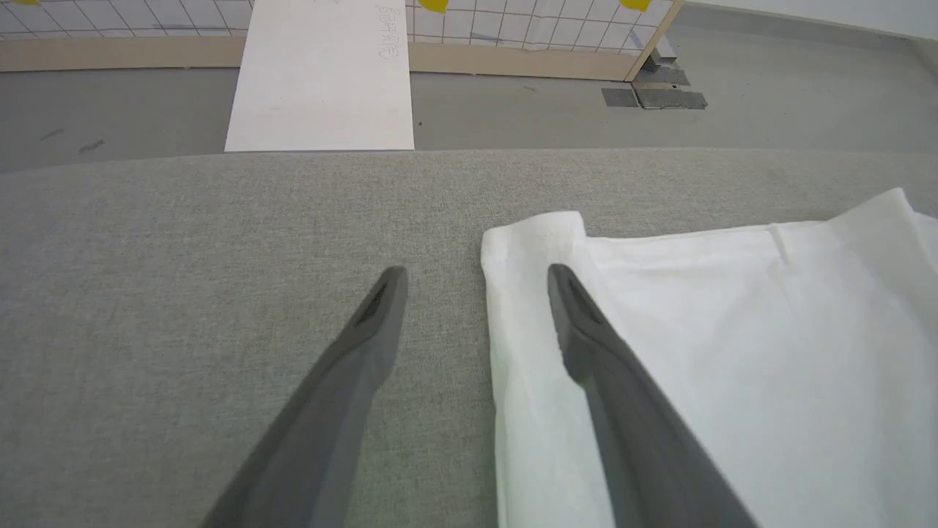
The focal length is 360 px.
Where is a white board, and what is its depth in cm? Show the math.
Location: (324, 78)
Endpoints: (239, 75), (408, 74)
Apparent span = √((408 - 239)² + (75 - 74)²) = 169 px
Real span ≈ 22.4 cm
Depth = focal length × real span / apparent span = 360 × 22.4 / 169 = 47.7 cm
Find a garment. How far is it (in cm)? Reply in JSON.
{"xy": [773, 316], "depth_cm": 17.2}
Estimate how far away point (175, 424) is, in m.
0.128
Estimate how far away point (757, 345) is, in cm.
16.4
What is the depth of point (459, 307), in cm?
15.9
